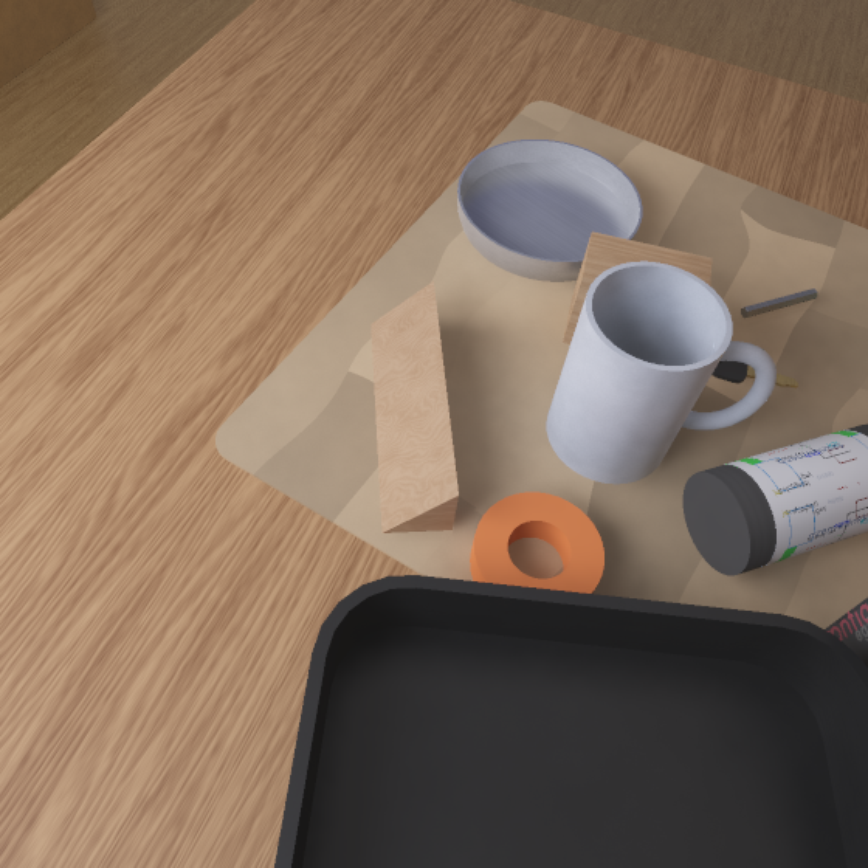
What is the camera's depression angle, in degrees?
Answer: 56
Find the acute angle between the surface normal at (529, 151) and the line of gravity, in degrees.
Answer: 82
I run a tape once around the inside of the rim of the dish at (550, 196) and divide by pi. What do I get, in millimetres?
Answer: 124
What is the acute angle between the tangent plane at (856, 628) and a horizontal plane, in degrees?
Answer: 90
